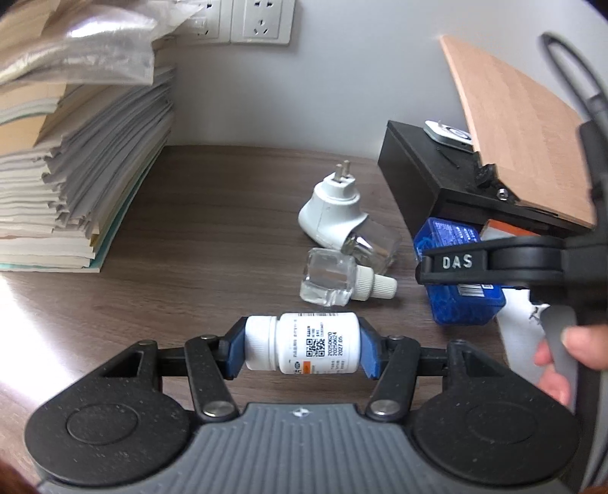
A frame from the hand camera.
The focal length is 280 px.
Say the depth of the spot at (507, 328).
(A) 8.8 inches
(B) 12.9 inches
A
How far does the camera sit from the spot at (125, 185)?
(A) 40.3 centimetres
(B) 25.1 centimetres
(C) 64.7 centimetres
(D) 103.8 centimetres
B
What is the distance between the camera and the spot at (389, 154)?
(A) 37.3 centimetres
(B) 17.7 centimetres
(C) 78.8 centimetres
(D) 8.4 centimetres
A
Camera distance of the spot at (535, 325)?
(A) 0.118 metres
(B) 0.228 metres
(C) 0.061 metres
B
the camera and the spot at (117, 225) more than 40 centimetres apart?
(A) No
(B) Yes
A
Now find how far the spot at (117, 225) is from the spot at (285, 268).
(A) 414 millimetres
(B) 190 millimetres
B
